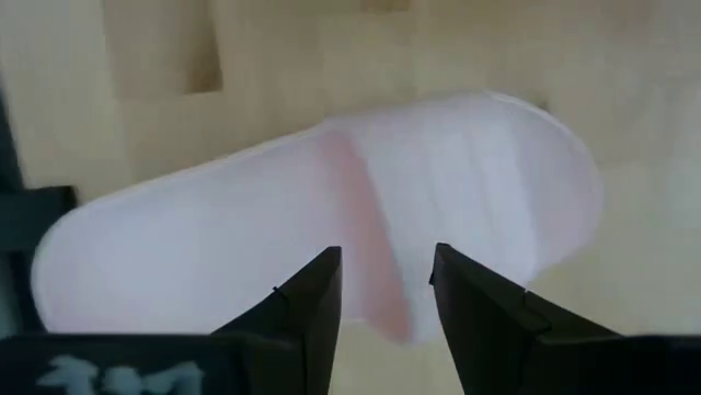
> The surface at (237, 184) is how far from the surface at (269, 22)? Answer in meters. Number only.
0.077
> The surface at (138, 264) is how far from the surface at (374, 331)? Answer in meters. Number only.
0.122
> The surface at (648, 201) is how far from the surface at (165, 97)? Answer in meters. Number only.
0.278
